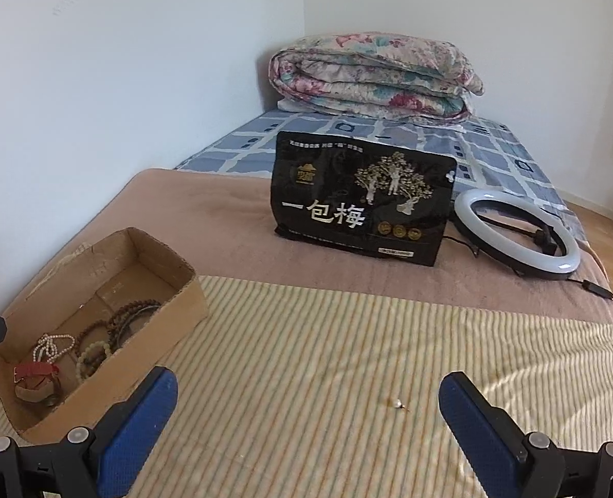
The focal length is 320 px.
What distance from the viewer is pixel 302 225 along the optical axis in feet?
1.443

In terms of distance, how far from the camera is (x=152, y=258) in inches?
14.91

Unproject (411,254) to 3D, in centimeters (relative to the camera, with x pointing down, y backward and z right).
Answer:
(0.6, -40.4, 13.8)

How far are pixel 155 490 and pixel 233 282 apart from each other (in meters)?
0.257

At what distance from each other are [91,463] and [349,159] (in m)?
0.392

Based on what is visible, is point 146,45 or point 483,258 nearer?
point 483,258

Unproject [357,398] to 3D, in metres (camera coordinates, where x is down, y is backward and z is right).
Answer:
(0.137, -0.266, 0.048)

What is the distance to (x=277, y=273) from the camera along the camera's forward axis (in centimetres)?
40.2

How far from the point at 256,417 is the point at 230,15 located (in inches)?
41.60

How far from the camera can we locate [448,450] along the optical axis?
0.703ft

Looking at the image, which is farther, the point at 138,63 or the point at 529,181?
the point at 529,181

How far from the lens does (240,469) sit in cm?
21.1

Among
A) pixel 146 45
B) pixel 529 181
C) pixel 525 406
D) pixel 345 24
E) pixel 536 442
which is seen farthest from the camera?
pixel 345 24

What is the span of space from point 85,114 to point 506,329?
0.768m

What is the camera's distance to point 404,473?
0.671 feet

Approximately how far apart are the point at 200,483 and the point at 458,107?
1.177 m

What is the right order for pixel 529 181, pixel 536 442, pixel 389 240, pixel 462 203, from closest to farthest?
pixel 536 442 → pixel 389 240 → pixel 462 203 → pixel 529 181

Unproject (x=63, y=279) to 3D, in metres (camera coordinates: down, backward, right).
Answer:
(0.031, -0.319, -0.312)

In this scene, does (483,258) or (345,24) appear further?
(345,24)

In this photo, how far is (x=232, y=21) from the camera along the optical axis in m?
0.802

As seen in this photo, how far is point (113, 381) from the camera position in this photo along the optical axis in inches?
9.44

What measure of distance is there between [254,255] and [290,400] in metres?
0.217

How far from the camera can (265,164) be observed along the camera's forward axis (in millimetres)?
696
